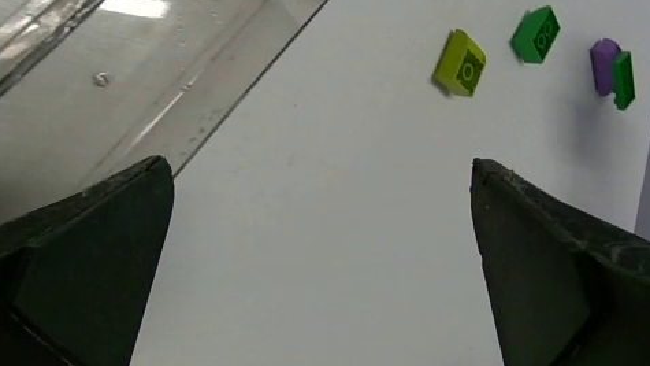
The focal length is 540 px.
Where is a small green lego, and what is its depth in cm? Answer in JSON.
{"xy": [463, 62], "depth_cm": 44.4}
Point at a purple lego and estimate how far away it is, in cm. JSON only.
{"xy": [605, 50], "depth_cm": 62.2}
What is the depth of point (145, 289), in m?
0.13
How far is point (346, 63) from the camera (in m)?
0.39
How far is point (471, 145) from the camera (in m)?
0.49
